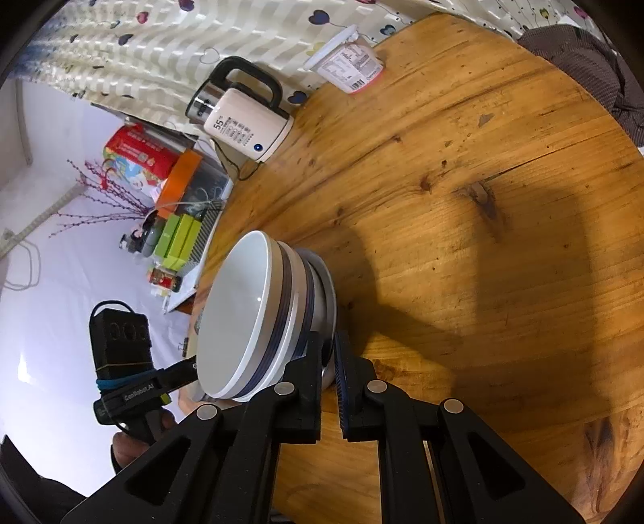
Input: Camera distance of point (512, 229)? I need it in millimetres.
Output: 103 millimetres
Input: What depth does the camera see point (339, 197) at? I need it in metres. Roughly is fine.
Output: 0.24 metres
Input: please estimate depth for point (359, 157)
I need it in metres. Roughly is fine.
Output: 0.24 metres
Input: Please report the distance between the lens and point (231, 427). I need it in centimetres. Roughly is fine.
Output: 6 centimetres
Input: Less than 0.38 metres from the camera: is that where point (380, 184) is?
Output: yes
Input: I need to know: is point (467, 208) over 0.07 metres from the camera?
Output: yes
